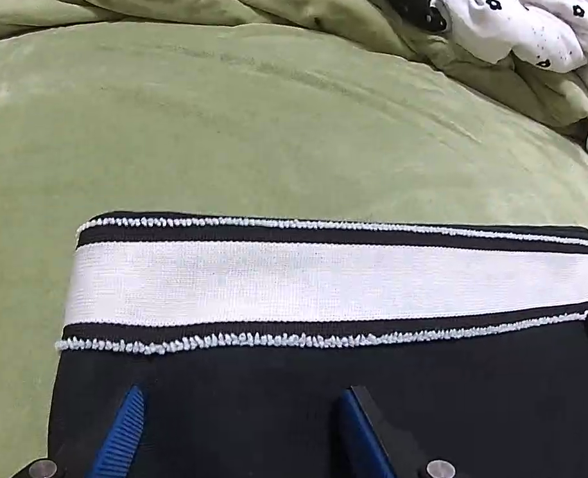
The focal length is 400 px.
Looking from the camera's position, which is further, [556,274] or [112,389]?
[556,274]

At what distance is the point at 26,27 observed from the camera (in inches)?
17.32

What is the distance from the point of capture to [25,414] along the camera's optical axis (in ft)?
0.37

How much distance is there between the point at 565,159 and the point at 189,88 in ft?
1.84

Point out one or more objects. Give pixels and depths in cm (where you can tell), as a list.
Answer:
- white flowered quilt (537, 20)
- green bedspread (120, 135): 26.2 cm
- black pants (312, 424): 10.5 cm

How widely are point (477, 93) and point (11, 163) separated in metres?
0.68

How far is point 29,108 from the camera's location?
27.6cm

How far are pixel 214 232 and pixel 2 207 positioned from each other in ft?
0.52

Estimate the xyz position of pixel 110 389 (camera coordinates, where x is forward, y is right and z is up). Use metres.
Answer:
(0.100, -0.053, -0.043)

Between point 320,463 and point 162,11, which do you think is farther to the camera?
point 162,11

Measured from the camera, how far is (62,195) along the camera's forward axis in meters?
0.21

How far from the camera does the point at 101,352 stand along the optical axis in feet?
0.35

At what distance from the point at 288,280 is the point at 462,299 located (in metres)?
0.07

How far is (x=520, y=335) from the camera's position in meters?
0.14

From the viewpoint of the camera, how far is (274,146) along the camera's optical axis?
28.9 centimetres

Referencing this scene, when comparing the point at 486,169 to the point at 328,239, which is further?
the point at 486,169

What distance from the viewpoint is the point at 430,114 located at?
426mm

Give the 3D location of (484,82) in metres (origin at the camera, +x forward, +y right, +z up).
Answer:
(0.615, 0.347, 0.287)
